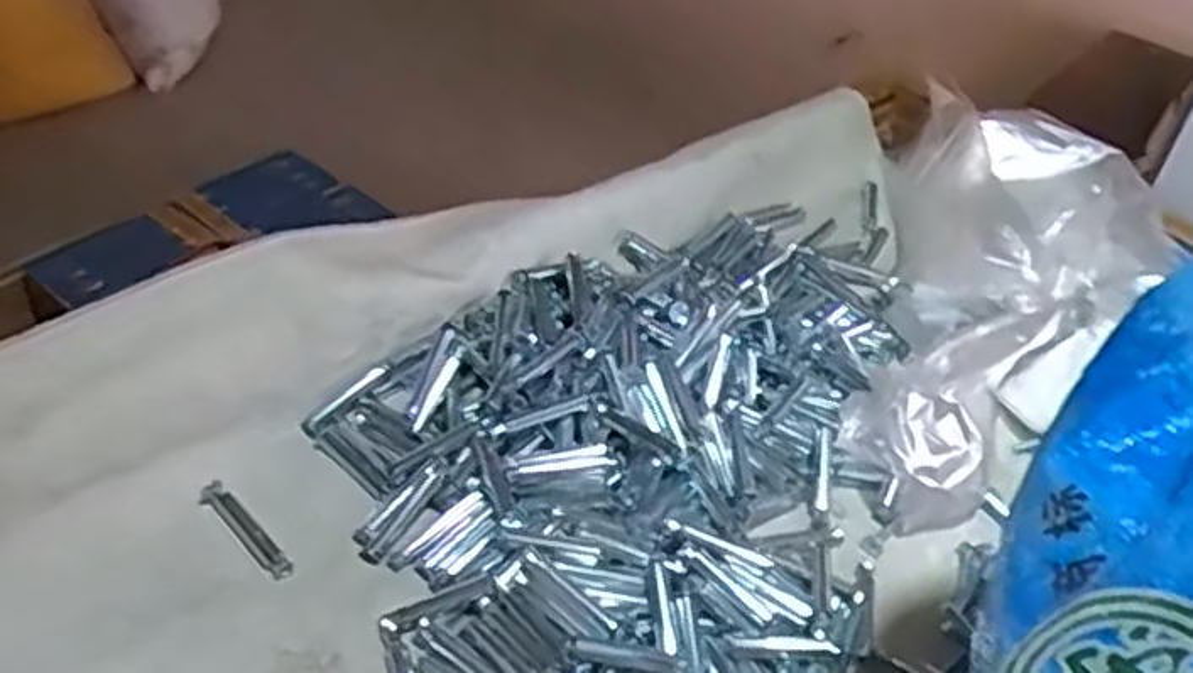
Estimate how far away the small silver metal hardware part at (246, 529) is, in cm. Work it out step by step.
Edges: (204, 486), (288, 576)
True size ≈ 5.8 cm
Size in the image = √((288 - 204)² + (576 - 486)²) = 123 px
Focal length ≈ 1040 px
Distance from the camera = focal length · true size / size in the image = 1040 · 5.8 / 123 = 49.0 cm
